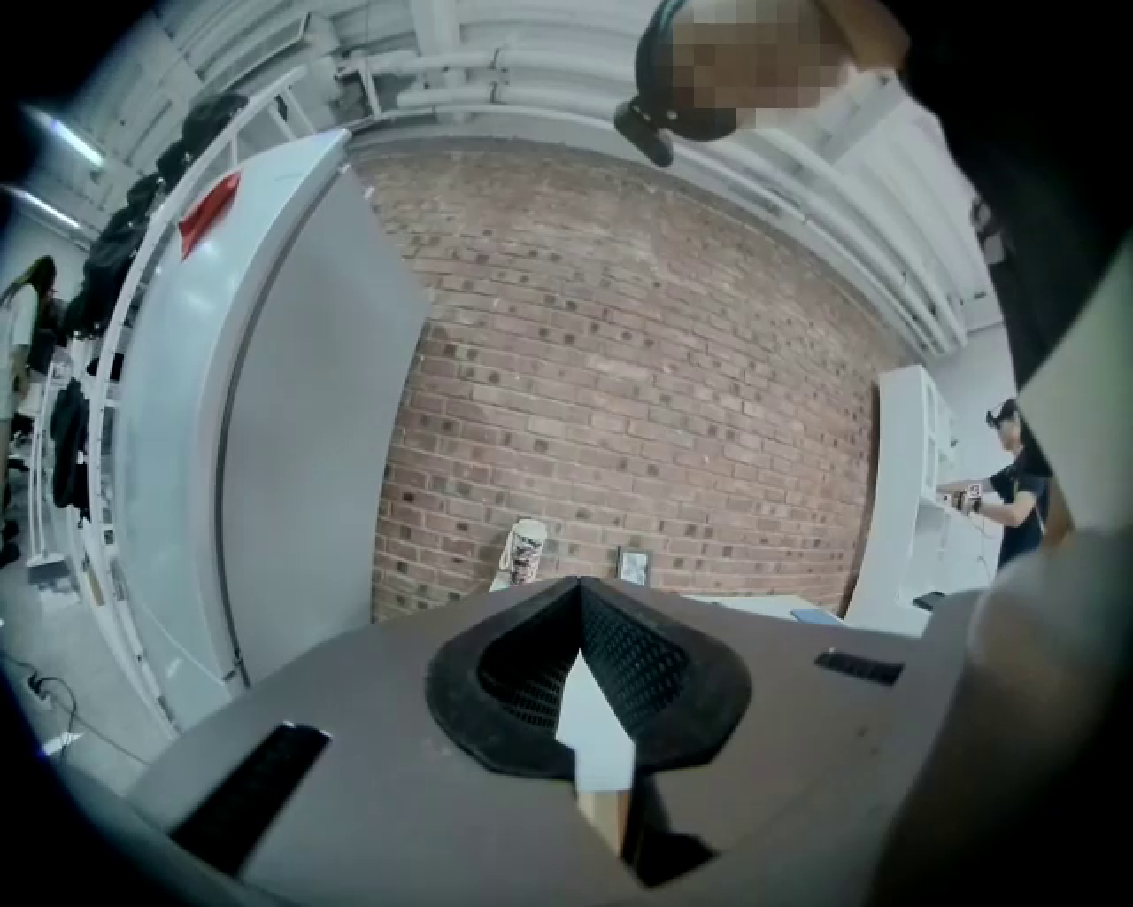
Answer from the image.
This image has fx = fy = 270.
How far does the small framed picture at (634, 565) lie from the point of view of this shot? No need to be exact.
78 cm

